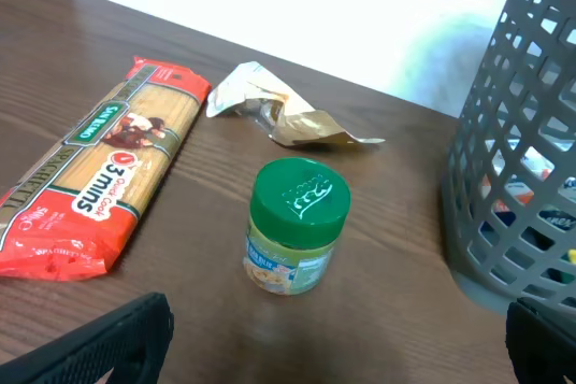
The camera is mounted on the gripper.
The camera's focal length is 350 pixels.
- how far in front of the tool tip is the green-lidded jar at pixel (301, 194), along the approach
Use m.
- 0.133 m in the pointing direction.
- Need the left-right offset of the long red pasta packet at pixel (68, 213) wrt the fingertips. Use m.
- It comes to 0.182 m to the left.
- 0.1 m forward along the gripper axis — would that still leave it short of the long red pasta packet? Answer yes or no.
- Yes
- Give me the side offset to the green-lidded jar, measured from the fingertips. Use m.
- Roughly 0.024 m to the left for the green-lidded jar.
